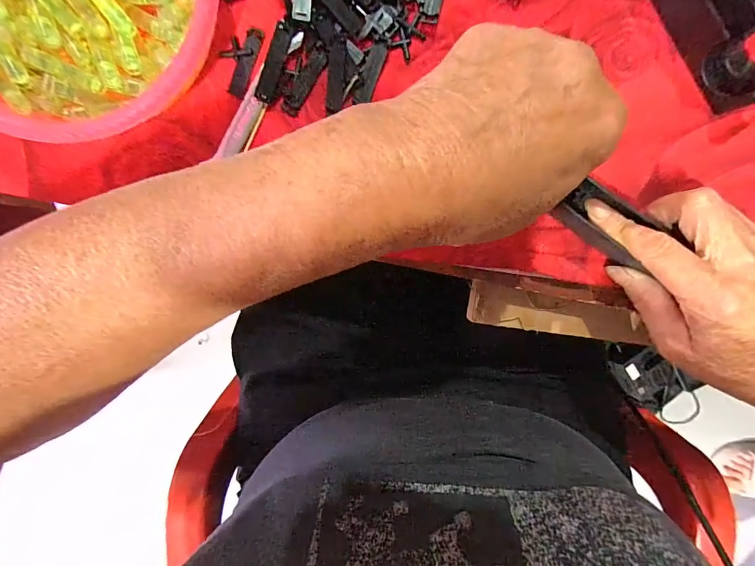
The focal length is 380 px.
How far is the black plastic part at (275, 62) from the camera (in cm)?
23.5
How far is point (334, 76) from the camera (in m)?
0.234
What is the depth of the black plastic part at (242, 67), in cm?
23.6
